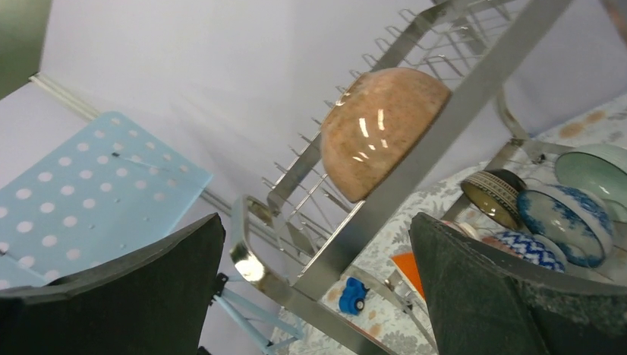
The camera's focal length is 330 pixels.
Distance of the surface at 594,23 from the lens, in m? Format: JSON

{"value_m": 0.510}

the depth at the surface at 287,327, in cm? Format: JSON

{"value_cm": 78.5}

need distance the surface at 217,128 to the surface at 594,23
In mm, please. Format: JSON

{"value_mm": 795}

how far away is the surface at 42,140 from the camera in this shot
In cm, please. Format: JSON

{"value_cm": 82.8}

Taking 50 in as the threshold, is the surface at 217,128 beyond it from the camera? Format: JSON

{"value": false}

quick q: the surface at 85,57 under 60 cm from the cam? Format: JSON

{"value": false}

